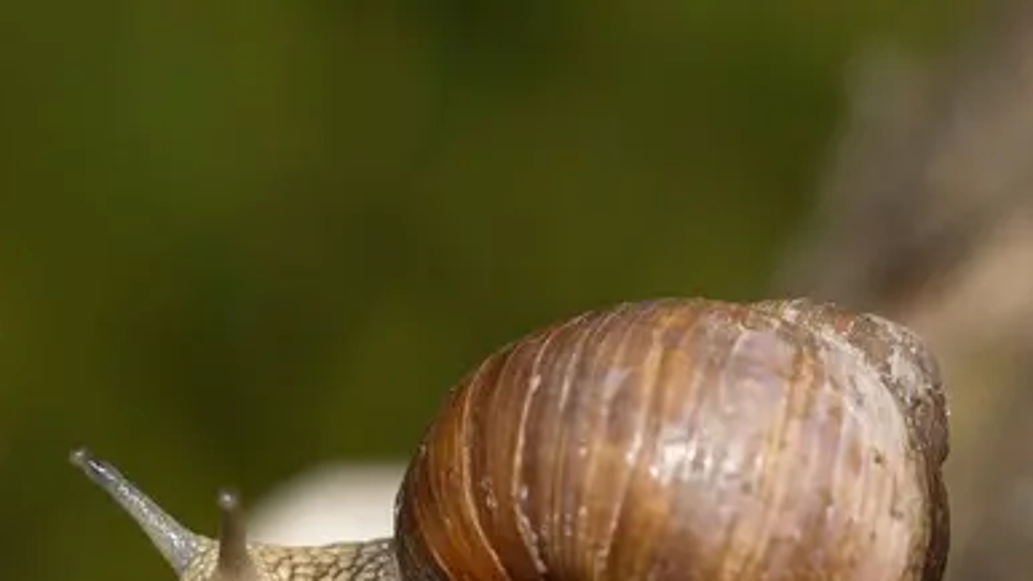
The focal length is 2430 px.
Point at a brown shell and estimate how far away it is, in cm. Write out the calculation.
Location: (691, 488)
Endpoints: (402, 499), (937, 477)
Size in the image = √((937 − 402)² + (499 − 477)²) = 535 px
Physical size ≈ 4.0 cm
Distance from the camera = focal length × physical size / size in the image = 2430 × 4.0 / 535 = 18.2 cm
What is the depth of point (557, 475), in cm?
18.1
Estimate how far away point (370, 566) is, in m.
0.21
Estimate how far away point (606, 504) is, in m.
0.18
